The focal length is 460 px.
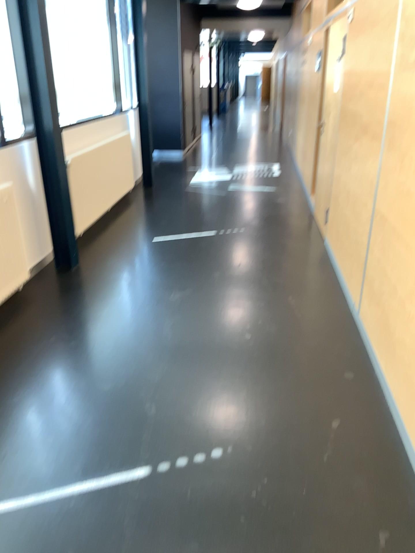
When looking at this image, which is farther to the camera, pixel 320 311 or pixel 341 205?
pixel 341 205

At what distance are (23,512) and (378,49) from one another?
9.86 feet

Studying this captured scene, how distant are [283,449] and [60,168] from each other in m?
2.93

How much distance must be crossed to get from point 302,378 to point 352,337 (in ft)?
1.89

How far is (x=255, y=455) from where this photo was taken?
203 cm

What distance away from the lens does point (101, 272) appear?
3.96 m

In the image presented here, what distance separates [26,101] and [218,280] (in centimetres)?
203

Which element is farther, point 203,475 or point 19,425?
point 19,425

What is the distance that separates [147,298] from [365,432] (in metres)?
1.86

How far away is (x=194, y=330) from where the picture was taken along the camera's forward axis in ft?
9.98

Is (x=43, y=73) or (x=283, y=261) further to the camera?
(x=283, y=261)

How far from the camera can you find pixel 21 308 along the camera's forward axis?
3.35m

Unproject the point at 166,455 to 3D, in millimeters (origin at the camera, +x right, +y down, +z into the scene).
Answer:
(-178, 821, 2041)

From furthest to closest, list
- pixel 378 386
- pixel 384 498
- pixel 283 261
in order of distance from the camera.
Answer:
pixel 283 261 → pixel 378 386 → pixel 384 498

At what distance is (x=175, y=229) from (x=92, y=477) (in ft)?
10.9

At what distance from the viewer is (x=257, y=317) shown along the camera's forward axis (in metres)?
3.20

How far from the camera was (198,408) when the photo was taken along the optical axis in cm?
233

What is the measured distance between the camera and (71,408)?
2330 mm

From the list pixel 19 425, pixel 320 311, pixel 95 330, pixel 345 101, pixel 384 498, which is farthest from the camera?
pixel 345 101

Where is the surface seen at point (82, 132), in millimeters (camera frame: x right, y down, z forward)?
(-1300, -1450, 4816)

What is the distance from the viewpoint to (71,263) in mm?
4039

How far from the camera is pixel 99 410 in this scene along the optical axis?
2.32m

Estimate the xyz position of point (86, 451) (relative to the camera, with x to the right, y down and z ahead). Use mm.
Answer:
(-537, 809, 2059)
